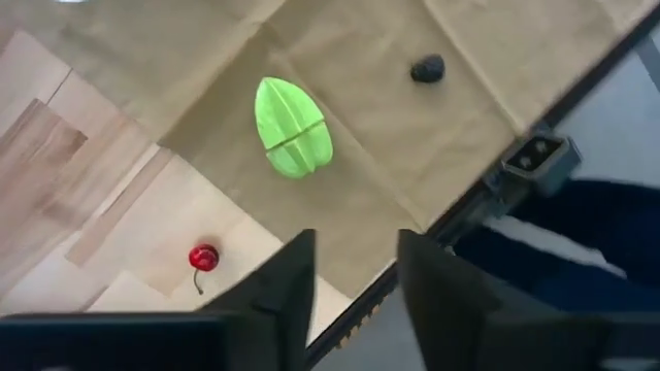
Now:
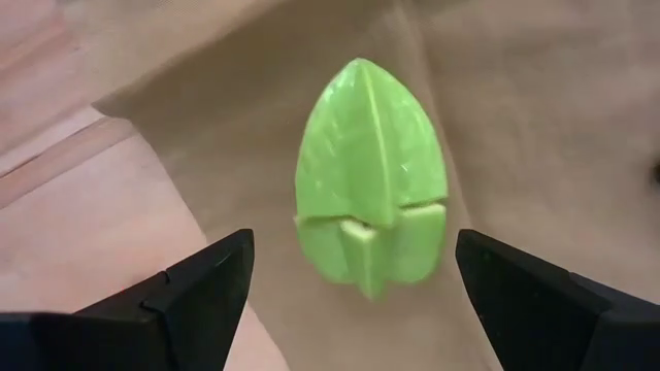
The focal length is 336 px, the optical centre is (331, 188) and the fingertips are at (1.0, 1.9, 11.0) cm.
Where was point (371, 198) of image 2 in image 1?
[292, 128]
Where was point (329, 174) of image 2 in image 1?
[271, 125]
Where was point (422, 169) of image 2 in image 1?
[308, 110]
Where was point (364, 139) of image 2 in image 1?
[279, 106]
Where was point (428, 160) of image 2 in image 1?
[309, 105]
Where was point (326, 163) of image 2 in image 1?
[268, 121]
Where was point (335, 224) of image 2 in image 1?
[282, 146]
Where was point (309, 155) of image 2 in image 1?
[260, 121]
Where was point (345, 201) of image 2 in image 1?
[283, 134]
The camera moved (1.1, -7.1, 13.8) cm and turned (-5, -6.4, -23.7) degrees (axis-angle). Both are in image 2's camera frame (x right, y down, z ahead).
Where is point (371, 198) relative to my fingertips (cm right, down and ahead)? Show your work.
Same point in image 1: (292, 128)
Lens distortion: small
With the camera's turn undone = (292, 128) rotated by (5, 6.4, 23.7) degrees = (362, 95)
Shift in y = 95 − 198 = -103 px
Pixels from centre = 95 − 188 = -93 px
Depth = (focal length × move down − pixels from centre × move ahead) ÷ shift = (336 × (-7.1) − (-93) × 13.8) ÷ (-103) = (-2385.6 − (-1283.4)) ÷ (-103) = -1102.2 ÷ (-103) = 10.7 cm
Right of the camera = (x − centre x) × depth ÷ focal length = (371 − 331) × 10.7 ÷ 336 = 1.3 cm
Down from the camera = (y − centre y) × depth ÷ focal length = (198 − 188) × 10.7 ÷ 336 = 0.3 cm
From the fingertips = (right, down, depth) − fingertips = (1.3, 0.3, 10.7) − (1.0, 1.9, 11.0) = (0.3, -1.6, -0.3) cm
Between the fingers? maybe
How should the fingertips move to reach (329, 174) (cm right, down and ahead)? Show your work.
Same point in image 1: (271, 125)
Lens distortion: small
With the camera's turn undone = (271, 125) rotated by (5, 6.4, 23.7) degrees = (344, 84)
Shift in y = 84 − 174 = -90 px
Pixels from centre = 84 − 188 = -104 px
Depth = (focal length × move down − pixels from centre × move ahead) ÷ shift = (336 × (-7.1) − (-104) × 13.8) ÷ (-90) = (-2385.6 − (-1435.2)) ÷ (-90) = -950.4 ÷ (-90) = 10.6 cm
Right of the camera = (x − centre x) × depth ÷ focal length = (329 − 331) × 10.6 ÷ 336 = -0.1 cm
Down from the camera = (y − centre y) × depth ÷ focal length = (174 − 188) × 10.6 ÷ 336 = -0.4 cm
From the fingertips = (right, down, depth) − fingertips = (-0.1, -0.4, 10.6) − (1.0, 1.9, 11.0) = (-1.1, -2.3, -0.4) cm
Between the fingers? no
